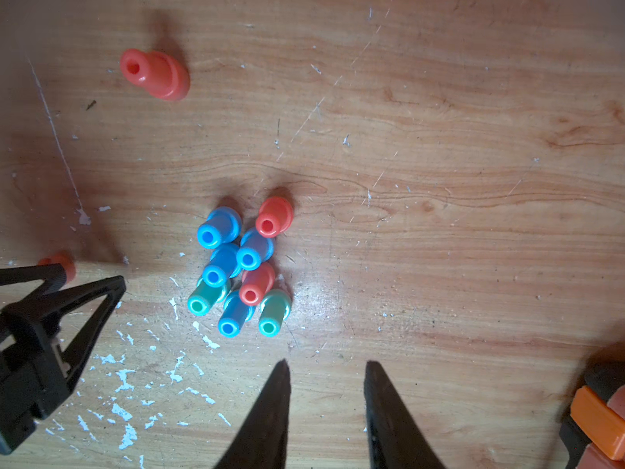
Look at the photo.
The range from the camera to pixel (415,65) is seventeen centimetres.
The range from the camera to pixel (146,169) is twenty-one centimetres.
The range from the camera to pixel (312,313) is twenty-four centimetres.
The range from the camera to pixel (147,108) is twenty centimetres.
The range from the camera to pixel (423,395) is twenty-six centimetres.
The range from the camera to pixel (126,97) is twenty centimetres.
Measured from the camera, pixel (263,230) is eighteen centimetres away.
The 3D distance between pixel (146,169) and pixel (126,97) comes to five centimetres.
